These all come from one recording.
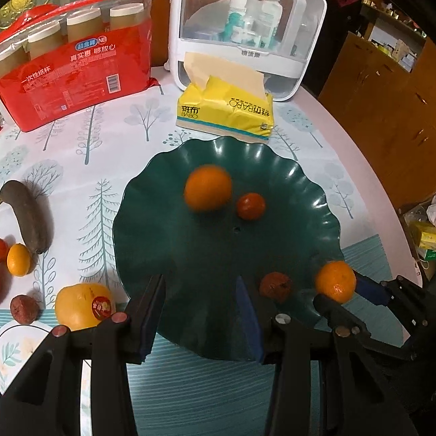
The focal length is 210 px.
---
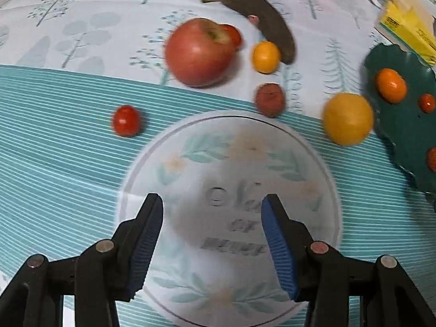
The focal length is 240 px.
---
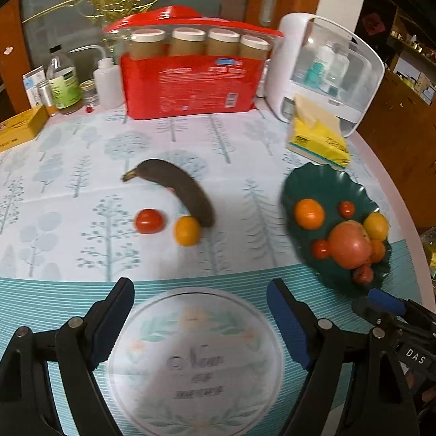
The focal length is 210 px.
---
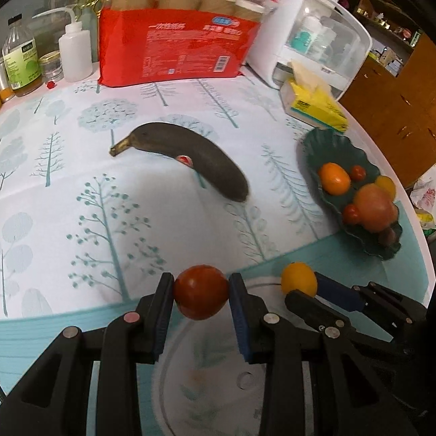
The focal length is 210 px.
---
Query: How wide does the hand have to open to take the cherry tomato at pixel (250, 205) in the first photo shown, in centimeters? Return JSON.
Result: {"result_cm": 3.0}
